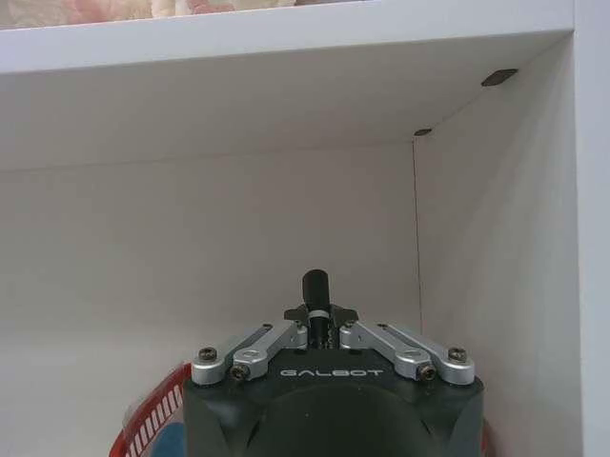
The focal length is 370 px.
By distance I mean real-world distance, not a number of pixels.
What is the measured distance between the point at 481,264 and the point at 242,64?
0.555 ft

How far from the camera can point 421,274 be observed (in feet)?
1.095

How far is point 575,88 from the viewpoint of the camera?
13.4 centimetres

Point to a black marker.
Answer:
(315,290)

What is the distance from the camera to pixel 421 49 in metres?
0.141

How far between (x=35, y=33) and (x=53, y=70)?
0.050 ft

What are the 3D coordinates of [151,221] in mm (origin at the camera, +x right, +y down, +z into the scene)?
(-139, -9, 346)

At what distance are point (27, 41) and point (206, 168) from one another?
0.202m

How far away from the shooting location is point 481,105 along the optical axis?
0.664 ft

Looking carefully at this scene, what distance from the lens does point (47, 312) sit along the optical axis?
35.6 centimetres

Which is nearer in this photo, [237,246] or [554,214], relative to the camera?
[554,214]

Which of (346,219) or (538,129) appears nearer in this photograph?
(538,129)

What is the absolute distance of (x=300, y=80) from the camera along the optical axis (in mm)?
165

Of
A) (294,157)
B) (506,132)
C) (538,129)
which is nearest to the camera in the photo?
(538,129)

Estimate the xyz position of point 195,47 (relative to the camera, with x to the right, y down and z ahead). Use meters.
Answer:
(-0.039, -0.069, 0.138)

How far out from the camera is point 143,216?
34.6 cm

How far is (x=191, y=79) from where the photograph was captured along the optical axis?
0.157m
